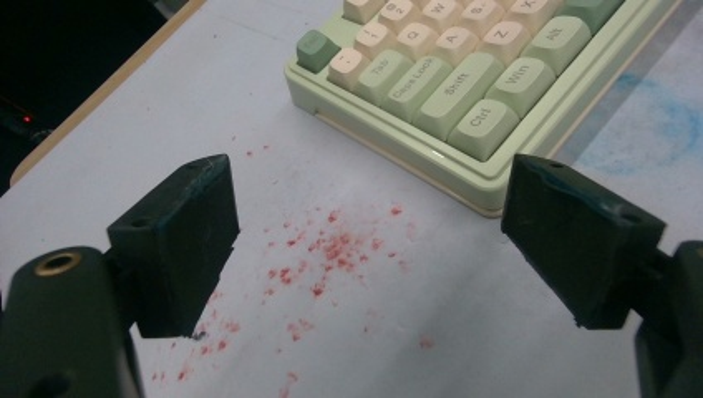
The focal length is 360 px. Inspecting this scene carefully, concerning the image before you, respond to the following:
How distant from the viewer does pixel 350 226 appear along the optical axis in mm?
171

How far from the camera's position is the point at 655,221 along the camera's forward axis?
0.07 m

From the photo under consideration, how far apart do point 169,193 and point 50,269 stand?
0.03m

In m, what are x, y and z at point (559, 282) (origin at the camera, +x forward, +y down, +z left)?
(0.083, 0.019, -0.048)

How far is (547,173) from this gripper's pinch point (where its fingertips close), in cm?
4.8

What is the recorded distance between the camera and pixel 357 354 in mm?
141

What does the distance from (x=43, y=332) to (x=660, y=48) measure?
0.714ft

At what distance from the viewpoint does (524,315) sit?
0.12 meters

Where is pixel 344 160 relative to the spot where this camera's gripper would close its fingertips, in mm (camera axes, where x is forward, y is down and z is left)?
(85, -17, 9)

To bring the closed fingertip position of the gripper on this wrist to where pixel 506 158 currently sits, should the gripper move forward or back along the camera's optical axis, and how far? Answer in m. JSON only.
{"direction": "forward", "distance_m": 0.025}

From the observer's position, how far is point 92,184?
11.24 inches

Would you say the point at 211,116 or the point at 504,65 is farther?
the point at 211,116

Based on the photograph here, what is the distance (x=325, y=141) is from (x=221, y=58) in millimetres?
161

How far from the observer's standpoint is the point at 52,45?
1317 mm

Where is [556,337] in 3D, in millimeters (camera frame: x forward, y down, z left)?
(118, 46, -67)

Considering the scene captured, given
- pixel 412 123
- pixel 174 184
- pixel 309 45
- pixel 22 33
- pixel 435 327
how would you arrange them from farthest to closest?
pixel 22 33
pixel 309 45
pixel 412 123
pixel 435 327
pixel 174 184

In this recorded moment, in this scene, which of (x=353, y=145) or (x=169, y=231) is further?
(x=353, y=145)

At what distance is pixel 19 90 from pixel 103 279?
5.974 feet

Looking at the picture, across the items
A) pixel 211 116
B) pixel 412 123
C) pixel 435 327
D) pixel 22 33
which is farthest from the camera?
pixel 22 33

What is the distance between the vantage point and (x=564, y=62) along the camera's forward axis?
13.9 cm

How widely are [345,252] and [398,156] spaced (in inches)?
2.00

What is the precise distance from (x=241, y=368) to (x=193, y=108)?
0.21 m

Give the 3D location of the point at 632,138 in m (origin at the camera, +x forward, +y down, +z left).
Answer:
(0.139, -0.024, -0.109)

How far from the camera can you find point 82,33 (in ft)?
4.39

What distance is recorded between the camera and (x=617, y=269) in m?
0.07

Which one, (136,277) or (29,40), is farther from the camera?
(29,40)

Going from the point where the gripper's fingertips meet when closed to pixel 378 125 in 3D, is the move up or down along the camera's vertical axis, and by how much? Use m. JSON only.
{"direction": "up", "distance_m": 0.029}
